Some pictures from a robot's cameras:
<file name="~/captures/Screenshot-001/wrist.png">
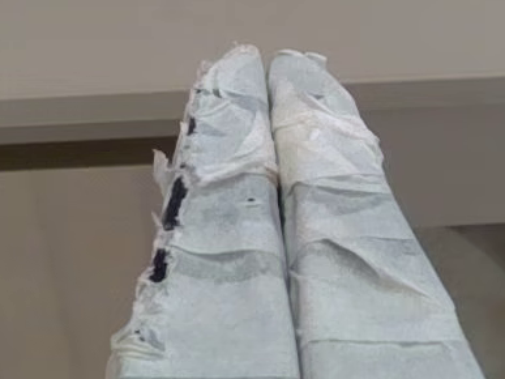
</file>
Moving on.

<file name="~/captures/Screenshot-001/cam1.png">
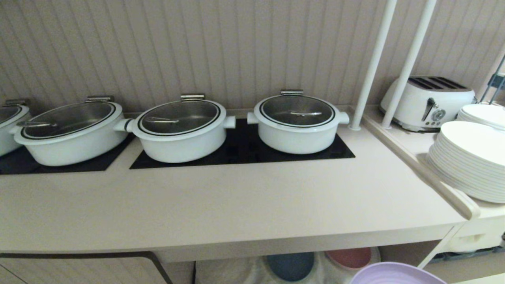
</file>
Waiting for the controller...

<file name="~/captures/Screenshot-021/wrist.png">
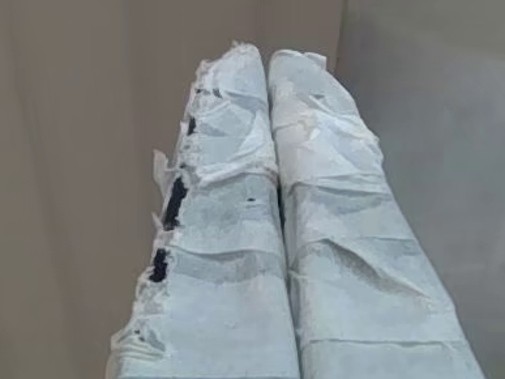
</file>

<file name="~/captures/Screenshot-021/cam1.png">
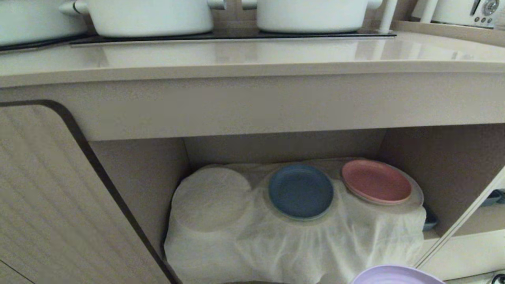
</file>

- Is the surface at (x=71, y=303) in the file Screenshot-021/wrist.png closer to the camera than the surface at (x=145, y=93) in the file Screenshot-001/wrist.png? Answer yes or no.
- no
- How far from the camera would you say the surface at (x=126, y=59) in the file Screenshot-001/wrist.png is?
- 13.1 inches
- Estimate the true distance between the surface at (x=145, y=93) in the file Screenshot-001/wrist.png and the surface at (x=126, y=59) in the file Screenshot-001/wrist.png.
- 0.9 inches
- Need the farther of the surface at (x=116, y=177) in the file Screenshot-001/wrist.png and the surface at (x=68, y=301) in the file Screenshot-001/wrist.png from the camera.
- the surface at (x=68, y=301) in the file Screenshot-001/wrist.png
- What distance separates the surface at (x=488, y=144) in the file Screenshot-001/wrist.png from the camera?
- 14.3 inches
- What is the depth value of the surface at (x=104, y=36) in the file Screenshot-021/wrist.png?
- 11.6 inches
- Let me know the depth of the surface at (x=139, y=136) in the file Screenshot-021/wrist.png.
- 13.1 inches
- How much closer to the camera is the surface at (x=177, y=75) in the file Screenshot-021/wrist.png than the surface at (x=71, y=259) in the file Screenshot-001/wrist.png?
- 2.6 inches
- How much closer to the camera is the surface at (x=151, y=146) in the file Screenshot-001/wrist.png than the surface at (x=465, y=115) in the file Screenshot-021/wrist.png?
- 2.2 inches
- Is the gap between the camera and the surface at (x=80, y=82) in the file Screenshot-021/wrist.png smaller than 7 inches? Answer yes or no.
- no
